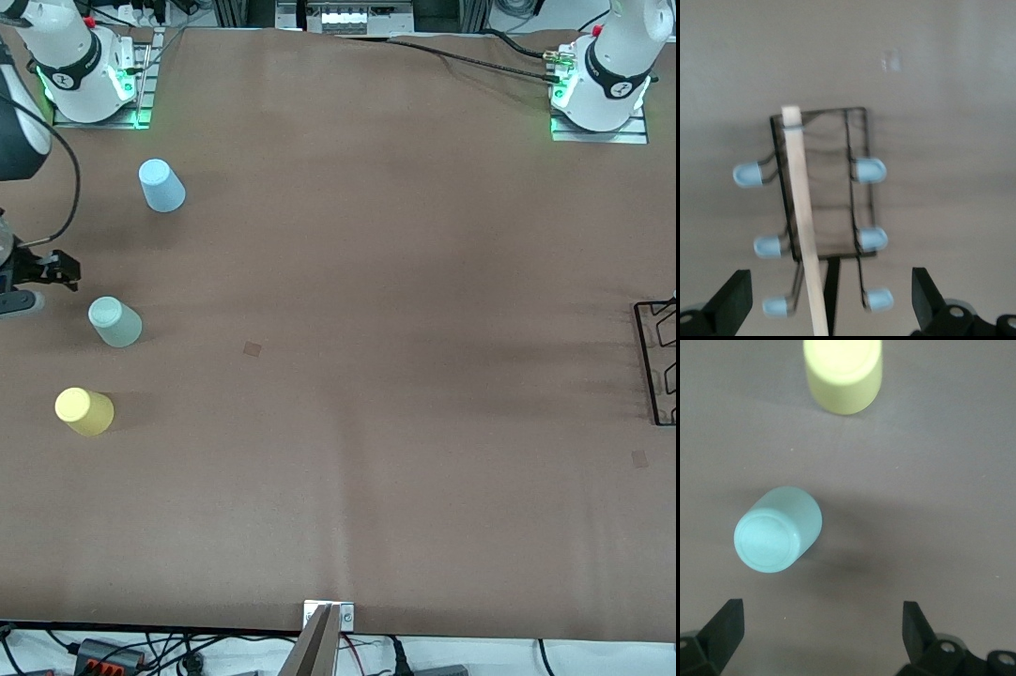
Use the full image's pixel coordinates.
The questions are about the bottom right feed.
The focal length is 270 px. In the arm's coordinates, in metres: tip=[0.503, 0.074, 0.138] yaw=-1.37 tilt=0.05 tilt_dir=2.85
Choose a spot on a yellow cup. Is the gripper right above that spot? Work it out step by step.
Yellow cup: pixel (843, 371)
Going straight down, the gripper lands at: (835, 541)
Offset right in the picture ≈ 0.012 m
Offset up in the picture ≈ 0.153 m
Picture right, in the arm's axes = (cos(yaw), sin(yaw)) = (cos(-1.37), sin(-1.37)) = (0.199, -0.980)
Picture up, in the arm's axes = (-sin(yaw), cos(yaw)) = (0.980, 0.199)
Move = offset right * picture right + offset up * picture up = 0.012 * (0.199, -0.980) + 0.153 * (0.980, 0.199) = (0.152, 0.019) m
Goal = tip + move = (0.503, 0.074) + (0.152, 0.019) = (0.655, 0.093) m
Distance to move = sqrt(0.152^2 + 0.019^2) = 0.153 m
Lined up (within 0.02 m)? 0.153 >= 0.02, so no
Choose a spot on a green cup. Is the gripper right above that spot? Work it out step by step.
Green cup: pixel (777, 529)
Going straight down, the gripper lands at: (835, 541)
Offset right in the picture ≈ -0.042 m
Offset up in the picture ≈ 0.035 m
Picture right, in the arm's axes = (cos(yaw), sin(yaw)) = (cos(-1.37), sin(-1.37)) = (0.199, -0.980)
Picture up, in the arm's axes = (-sin(yaw), cos(yaw)) = (0.980, 0.199)
Move = offset right * picture right + offset up * picture up = -0.042 * (0.199, -0.980) + 0.035 * (0.980, 0.199) = (0.026, 0.048) m
Goal = tip + move = (0.503, 0.074) + (0.026, 0.048) = (0.529, 0.122) m
Distance to move = sqrt(0.026^2 + 0.048^2) = 0.055 m
Lined up (within 0.02 m)? 0.055 >= 0.02, so no
